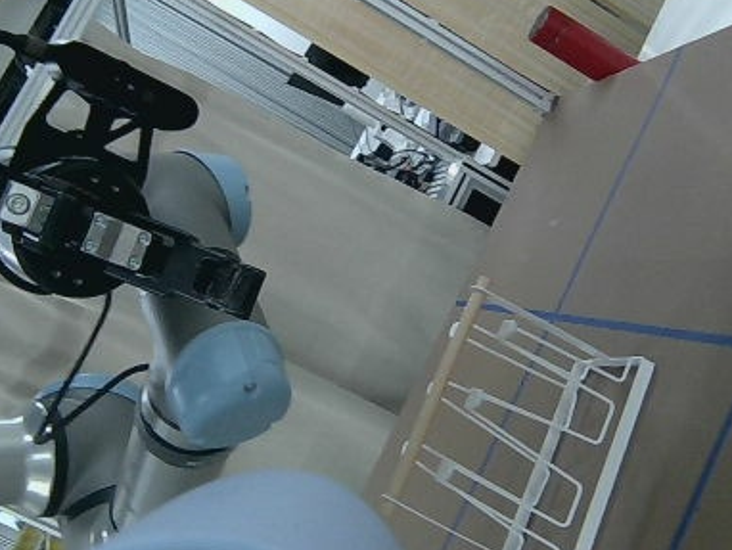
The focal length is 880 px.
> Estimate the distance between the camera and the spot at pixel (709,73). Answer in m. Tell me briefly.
About 1.055m.
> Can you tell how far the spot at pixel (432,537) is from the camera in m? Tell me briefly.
Around 1.149m.
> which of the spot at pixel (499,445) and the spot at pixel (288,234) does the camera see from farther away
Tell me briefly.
It would be the spot at pixel (288,234).
